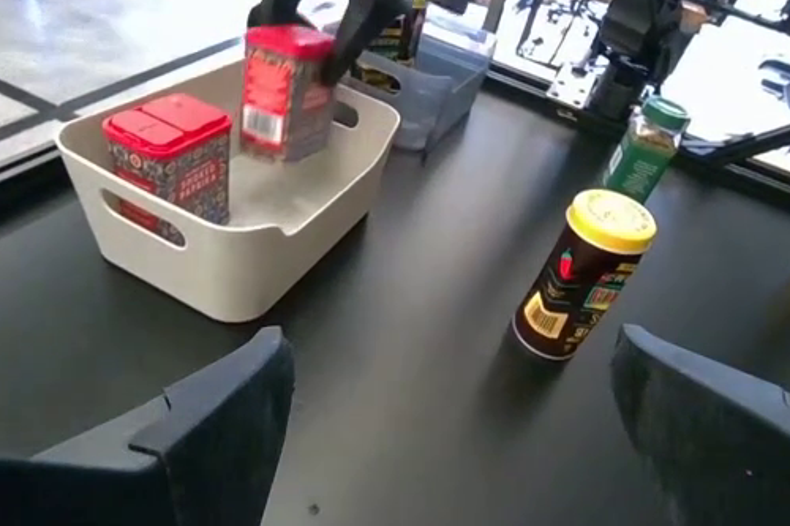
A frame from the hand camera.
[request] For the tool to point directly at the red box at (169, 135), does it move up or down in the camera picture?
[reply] Shift up.
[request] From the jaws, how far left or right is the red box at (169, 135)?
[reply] Probably 145 mm to the left.
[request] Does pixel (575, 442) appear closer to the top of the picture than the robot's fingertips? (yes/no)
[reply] No.
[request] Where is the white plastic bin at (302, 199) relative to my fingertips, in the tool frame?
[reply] It's 93 mm to the left, 34 mm down and 310 mm forward in the gripper's frame.
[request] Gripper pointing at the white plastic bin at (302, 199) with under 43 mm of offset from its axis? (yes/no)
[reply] No
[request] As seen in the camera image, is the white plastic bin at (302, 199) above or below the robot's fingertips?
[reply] The white plastic bin at (302, 199) appears above the robot's fingertips in the camera image.
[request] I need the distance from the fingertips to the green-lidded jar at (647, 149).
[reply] About 442 mm.
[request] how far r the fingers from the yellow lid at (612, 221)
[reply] 210 mm, roughly.
